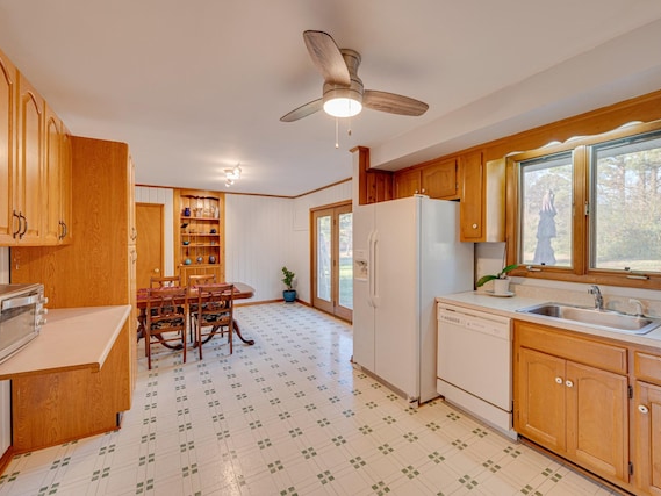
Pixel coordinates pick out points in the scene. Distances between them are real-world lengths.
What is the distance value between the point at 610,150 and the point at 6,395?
4.41 metres

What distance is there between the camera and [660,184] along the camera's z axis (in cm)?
187

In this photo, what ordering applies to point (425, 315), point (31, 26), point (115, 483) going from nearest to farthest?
point (31, 26) < point (115, 483) < point (425, 315)

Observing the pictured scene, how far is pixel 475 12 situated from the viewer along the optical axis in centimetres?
135

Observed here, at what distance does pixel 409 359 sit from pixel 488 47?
2253mm

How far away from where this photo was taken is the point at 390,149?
9.77 feet

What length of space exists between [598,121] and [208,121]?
2.84 m

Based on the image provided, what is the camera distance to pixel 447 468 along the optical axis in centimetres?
182

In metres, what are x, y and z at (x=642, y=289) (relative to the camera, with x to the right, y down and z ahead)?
(2.02, 0.27, 1.90)

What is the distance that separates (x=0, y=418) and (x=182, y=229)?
13.5ft

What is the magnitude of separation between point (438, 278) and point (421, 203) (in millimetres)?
676

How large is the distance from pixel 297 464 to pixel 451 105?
2723 mm

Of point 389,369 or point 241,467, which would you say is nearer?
point 241,467

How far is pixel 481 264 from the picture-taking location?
287 cm

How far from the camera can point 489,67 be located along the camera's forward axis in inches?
70.0

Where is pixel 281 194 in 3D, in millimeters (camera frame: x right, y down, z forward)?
(-1038, -1145, 6375)

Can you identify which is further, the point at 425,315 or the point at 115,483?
the point at 425,315

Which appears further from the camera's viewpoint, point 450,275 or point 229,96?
point 450,275

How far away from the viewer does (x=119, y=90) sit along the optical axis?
205 centimetres

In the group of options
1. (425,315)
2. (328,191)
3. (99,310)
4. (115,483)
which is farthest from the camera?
(328,191)

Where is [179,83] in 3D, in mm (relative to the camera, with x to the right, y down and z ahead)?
(-989, -1083, 1965)

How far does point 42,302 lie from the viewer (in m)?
1.58

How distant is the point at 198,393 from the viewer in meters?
2.76
